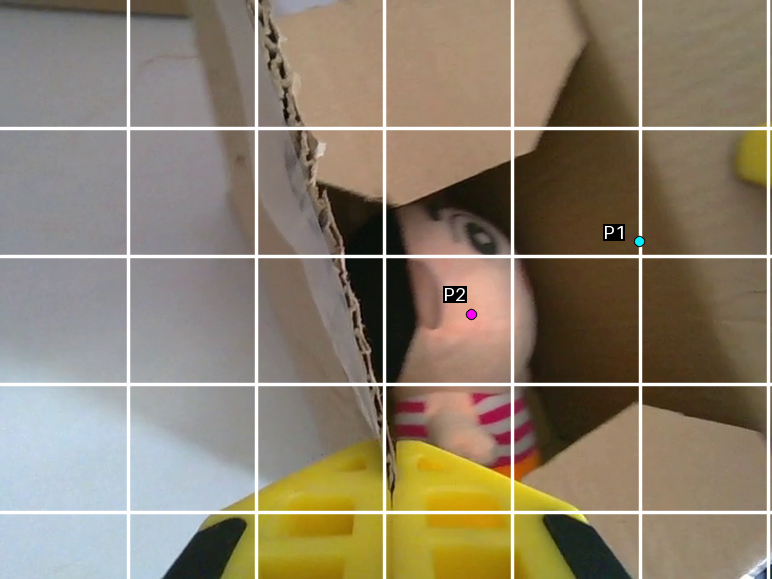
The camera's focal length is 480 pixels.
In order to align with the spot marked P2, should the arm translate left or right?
Right.
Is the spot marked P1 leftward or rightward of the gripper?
Right.
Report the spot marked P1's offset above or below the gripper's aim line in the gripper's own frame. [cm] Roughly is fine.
1 cm up.
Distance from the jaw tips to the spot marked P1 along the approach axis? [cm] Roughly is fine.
11 cm.
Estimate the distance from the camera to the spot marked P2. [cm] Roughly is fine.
20 cm.
